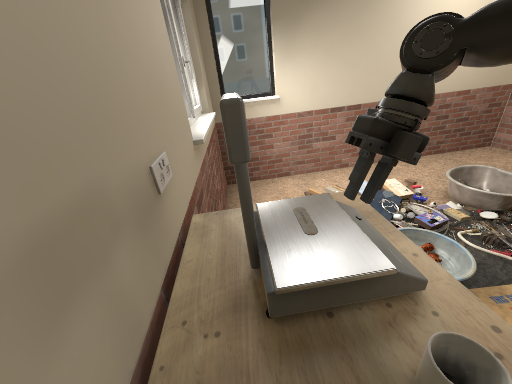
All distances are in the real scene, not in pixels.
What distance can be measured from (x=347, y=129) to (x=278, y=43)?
1.438 m

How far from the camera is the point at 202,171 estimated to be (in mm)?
1409

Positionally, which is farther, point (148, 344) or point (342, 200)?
point (342, 200)

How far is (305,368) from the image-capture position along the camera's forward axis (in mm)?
370

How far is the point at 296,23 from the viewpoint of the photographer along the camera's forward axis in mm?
2491

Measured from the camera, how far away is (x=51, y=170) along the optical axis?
0.939 ft

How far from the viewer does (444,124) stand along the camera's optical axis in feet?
10.625

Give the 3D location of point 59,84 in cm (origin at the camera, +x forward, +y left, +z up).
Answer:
(32.2, 28.7, 15.7)

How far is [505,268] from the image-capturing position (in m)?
1.518

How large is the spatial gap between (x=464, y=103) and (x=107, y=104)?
436.4cm

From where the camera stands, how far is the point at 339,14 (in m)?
2.500

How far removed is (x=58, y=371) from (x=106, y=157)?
31.6 cm

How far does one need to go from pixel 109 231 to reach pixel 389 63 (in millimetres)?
3523

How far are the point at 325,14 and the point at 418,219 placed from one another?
2.400 metres

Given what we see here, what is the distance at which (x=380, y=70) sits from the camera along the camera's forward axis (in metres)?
2.810

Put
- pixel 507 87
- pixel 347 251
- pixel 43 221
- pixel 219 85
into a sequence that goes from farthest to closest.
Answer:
1. pixel 507 87
2. pixel 219 85
3. pixel 347 251
4. pixel 43 221

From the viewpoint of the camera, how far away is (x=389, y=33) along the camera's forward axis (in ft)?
8.658

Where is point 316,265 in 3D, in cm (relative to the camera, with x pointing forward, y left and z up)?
(43.0, -11.8, -14.4)

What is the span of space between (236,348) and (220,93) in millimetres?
2838

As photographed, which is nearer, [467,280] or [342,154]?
[467,280]

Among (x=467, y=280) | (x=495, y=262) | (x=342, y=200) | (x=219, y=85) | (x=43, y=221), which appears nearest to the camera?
(x=43, y=221)

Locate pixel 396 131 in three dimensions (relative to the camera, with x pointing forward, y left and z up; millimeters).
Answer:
(321, -204, 88)

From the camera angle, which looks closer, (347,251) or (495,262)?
(347,251)
